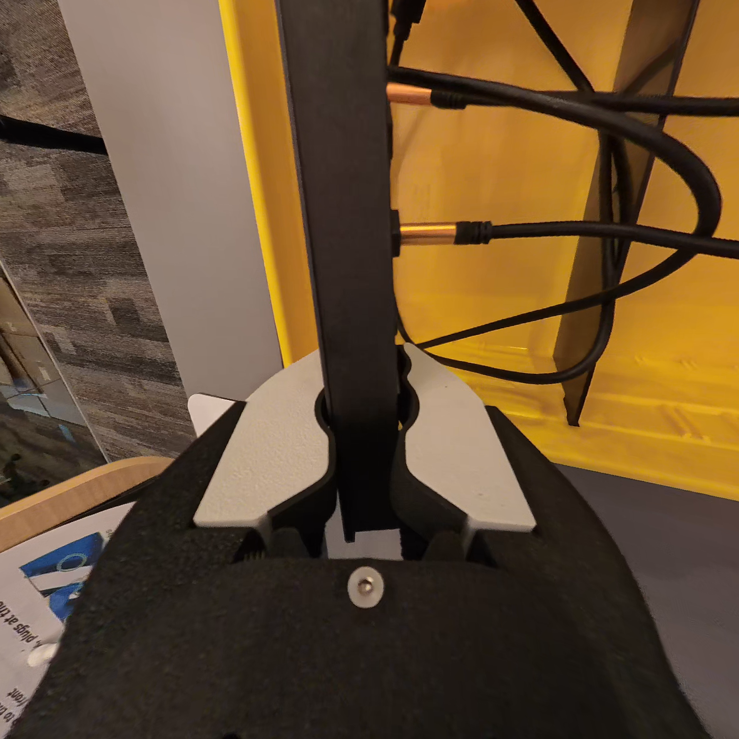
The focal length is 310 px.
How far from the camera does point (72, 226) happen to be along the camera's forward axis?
4.595ft

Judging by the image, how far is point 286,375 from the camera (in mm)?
105

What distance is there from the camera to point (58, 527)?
0.162 metres

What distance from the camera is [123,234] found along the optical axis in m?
1.306

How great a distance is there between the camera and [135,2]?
218mm

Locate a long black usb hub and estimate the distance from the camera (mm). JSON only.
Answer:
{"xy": [348, 200], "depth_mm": 71}

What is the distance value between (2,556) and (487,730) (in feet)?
0.744

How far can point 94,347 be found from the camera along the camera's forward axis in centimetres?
176.3

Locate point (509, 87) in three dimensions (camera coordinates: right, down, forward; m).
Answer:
(0.040, -0.080, 0.088)

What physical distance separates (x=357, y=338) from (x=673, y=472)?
0.136 meters

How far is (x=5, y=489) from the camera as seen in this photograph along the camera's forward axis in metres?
3.301

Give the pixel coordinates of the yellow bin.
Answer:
(520, 420)

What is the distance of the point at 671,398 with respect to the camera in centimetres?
15.7

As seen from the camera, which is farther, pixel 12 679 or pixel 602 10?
pixel 12 679

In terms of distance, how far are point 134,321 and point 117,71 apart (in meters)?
1.599

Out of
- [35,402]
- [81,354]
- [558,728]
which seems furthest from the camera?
[35,402]

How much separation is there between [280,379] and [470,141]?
17.8 cm

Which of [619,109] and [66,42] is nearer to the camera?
[619,109]

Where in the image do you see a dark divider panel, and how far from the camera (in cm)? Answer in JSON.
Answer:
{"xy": [592, 280], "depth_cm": 15.1}

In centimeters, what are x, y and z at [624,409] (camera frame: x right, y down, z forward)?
(12.5, 2.0, 15.3)
